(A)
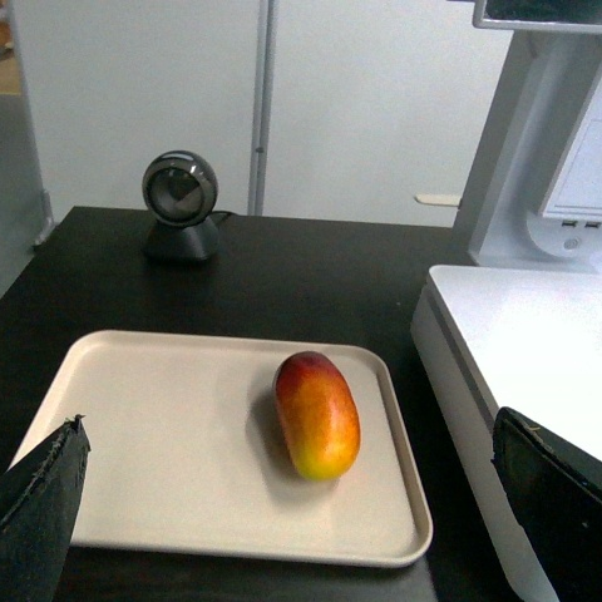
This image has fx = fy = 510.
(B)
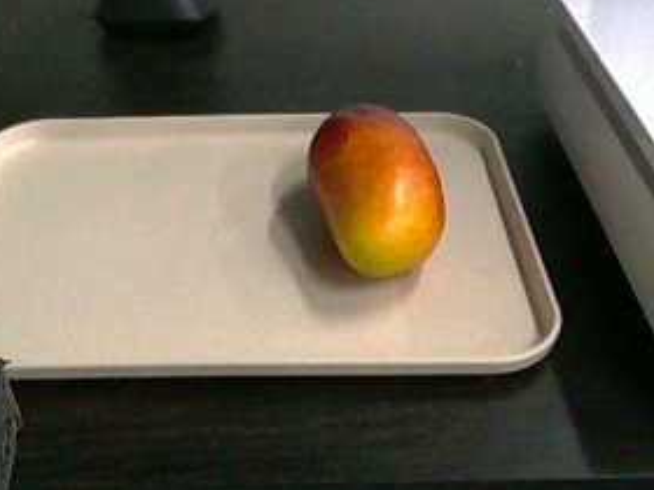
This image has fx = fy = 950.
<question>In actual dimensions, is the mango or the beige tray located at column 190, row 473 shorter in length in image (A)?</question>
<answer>the mango</answer>
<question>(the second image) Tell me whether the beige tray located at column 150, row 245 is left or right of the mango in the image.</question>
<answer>left</answer>
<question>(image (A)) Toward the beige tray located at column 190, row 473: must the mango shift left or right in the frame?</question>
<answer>left</answer>
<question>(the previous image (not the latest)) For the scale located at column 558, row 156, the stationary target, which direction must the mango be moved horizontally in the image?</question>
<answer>right</answer>
